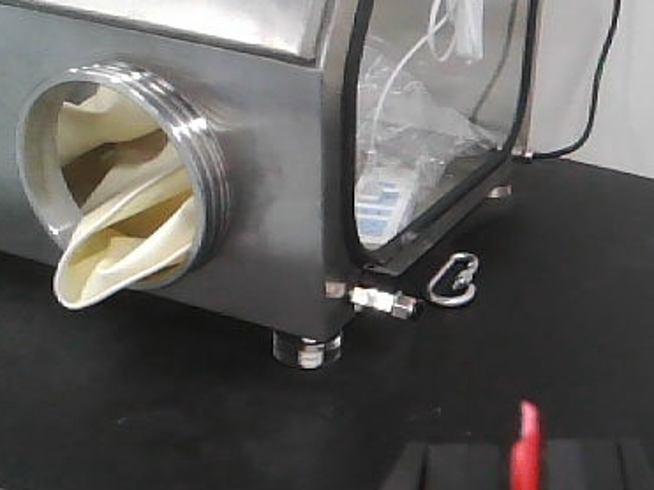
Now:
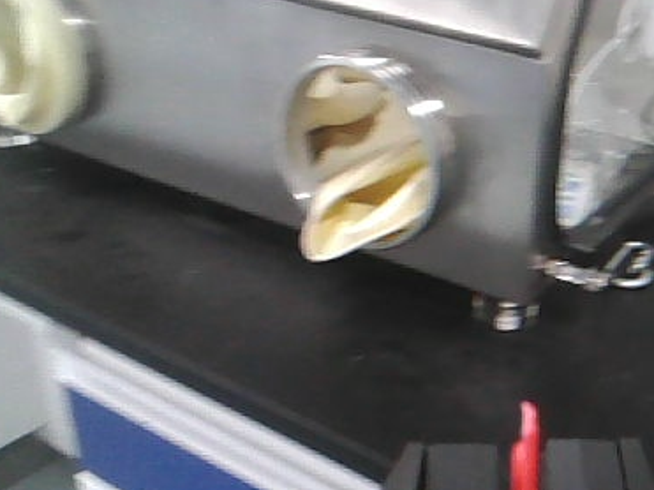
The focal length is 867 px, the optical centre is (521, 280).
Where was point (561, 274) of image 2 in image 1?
[363, 301]
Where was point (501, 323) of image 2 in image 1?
[305, 360]
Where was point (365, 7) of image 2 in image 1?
[105, 13]
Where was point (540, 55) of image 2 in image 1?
[313, 62]
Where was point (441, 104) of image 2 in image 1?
[207, 121]
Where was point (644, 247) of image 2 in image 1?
[469, 259]
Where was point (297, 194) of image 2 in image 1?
[55, 228]
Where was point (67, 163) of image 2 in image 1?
out of view
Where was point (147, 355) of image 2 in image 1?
out of view
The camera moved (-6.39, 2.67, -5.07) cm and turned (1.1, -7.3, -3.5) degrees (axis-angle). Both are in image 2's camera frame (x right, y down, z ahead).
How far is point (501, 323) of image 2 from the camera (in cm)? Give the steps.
Match in image 1: (305, 360)
Lens distortion: small
Without the rotation = (305, 360) rotated by (-1.1, 7.3, 3.5) degrees = (414, 365)
Disparity in x = 414 - 501 = -87 px
Pixels from centre = 414 - 521 = -107 px
Depth = (focal length × move right - pixels from centre × move ahead) / disparity = (867 × (-6.39) - (-107) × (-5.07)) / (-87) = (-5540.13 - 542.49) / (-87) = -6082.62 / (-87) = 69.9 cm
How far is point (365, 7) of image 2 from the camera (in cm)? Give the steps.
Match in image 1: (105, 13)
Lens distortion: small
Without the rotation = (105, 13) rotated by (-1.1, 7.3, 3.5) degrees = (251, 23)
Disparity in x = 251 - 365 = -114 px
Pixels from centre = 251 - 521 = -270 px
Depth = (focal length × move right - pixels from centre × move ahead) / disparity = (867 × (-6.39) - (-270) × (-5.07)) / (-114) = (-5540.13 - 1368.9) / (-114) = -6909.03 / (-114) = 60.6 cm
